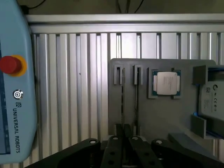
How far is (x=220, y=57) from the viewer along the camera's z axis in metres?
0.27

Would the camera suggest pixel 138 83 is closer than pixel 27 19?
Yes

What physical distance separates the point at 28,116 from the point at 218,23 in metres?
0.41

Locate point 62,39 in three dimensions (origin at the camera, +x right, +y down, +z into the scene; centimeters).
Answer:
(-9.7, -9.1, 27.1)

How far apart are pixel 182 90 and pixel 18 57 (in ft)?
0.98

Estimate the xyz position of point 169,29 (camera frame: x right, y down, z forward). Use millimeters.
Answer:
(115, -111, 272)

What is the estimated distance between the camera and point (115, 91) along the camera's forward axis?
26.6 cm

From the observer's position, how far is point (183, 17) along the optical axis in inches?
10.63

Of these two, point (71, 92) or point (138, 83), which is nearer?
point (138, 83)

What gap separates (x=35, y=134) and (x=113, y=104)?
16.8 centimetres

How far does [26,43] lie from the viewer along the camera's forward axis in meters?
0.24

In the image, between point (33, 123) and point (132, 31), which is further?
point (132, 31)

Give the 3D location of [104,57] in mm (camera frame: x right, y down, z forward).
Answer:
(-14, -55, 272)

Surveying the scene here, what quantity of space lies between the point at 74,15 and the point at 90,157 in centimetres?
26.0

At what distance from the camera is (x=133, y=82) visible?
0.26 m

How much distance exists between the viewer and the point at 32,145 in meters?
0.27

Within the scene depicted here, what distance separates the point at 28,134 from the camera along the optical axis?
0.24 meters

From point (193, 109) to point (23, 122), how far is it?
31.7 centimetres

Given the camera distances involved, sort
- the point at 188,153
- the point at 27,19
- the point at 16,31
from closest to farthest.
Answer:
the point at 188,153, the point at 16,31, the point at 27,19

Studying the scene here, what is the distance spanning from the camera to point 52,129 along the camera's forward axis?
0.27 meters

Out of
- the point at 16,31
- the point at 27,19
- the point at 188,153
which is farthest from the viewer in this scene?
the point at 27,19

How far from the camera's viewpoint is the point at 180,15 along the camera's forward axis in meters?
0.27

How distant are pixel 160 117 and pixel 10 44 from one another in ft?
0.99
